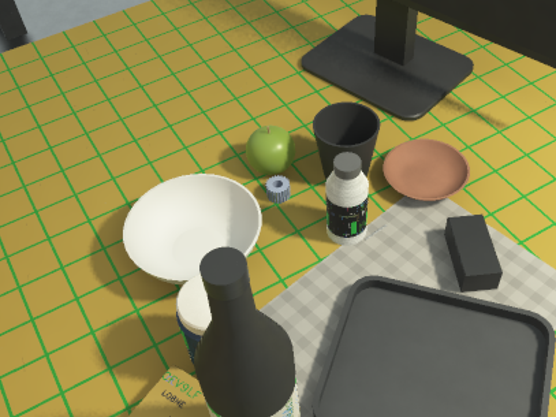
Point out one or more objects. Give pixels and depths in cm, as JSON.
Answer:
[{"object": "gear", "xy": [278, 189], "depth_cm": 84.9}, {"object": "block", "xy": [473, 253], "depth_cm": 74.5}, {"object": "cup", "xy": [346, 130], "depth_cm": 87.7}]

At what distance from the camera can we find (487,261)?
73.6 centimetres

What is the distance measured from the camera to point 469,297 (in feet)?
2.380

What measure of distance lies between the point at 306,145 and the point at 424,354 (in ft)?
1.146

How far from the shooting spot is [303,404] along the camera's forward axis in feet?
2.221

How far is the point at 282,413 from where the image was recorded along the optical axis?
0.523 metres

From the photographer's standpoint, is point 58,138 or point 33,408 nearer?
point 33,408

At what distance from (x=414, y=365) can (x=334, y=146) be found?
10.69 inches

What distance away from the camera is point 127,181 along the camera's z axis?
2.976 feet

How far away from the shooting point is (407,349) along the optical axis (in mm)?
706

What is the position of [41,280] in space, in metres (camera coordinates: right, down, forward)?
(-0.280, 0.086, 0.807)

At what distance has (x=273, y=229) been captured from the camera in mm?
834

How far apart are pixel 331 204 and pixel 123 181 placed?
0.303 m

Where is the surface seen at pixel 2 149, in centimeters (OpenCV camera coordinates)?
(-38.8, -8.2, 96.6)

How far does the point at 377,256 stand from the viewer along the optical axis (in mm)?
794

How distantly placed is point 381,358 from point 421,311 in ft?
0.247
